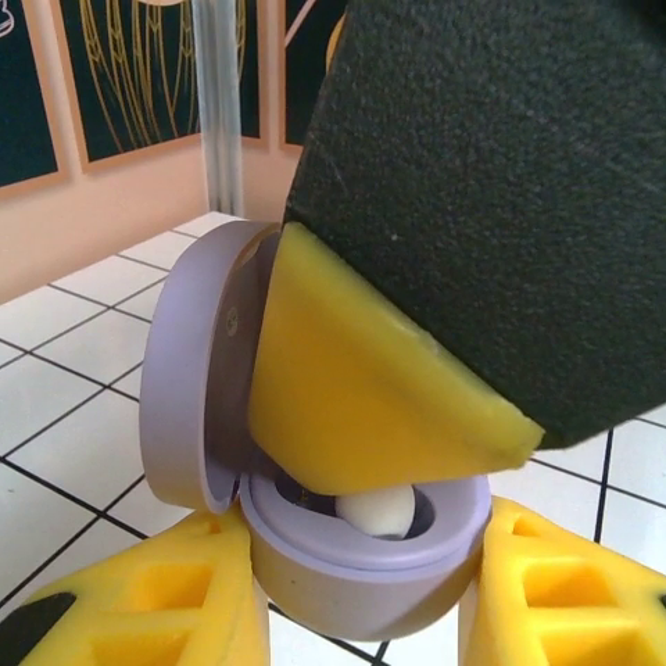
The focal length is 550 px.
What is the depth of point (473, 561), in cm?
7.5
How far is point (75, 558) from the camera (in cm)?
33.2
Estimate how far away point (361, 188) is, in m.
0.048
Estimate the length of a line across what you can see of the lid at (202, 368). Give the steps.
True size ≈ 3.9 cm
Edges: (188, 506), (218, 226)
Apparent size = √((218 − 188)² + (506 − 226)²) = 282 px
